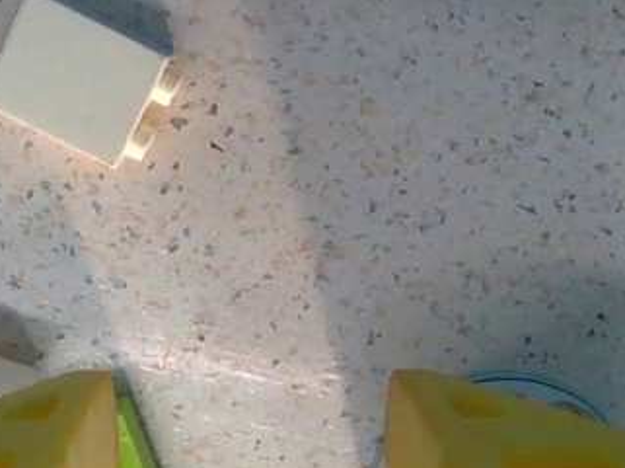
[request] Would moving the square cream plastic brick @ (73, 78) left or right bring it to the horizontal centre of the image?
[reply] Right.
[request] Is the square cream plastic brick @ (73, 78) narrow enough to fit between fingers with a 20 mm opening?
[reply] No.
